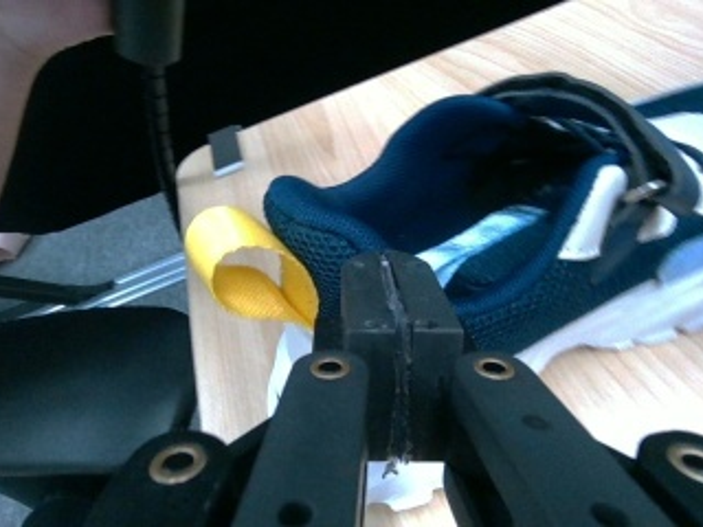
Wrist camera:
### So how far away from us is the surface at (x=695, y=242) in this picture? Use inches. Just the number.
6.2

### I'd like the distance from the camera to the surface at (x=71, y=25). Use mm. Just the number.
177

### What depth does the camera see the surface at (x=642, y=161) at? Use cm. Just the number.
13.8

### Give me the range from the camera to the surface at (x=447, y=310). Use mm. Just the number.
84

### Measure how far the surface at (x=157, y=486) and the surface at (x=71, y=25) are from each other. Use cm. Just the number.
19.0

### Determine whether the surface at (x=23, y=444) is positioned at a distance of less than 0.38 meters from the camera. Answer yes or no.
Yes

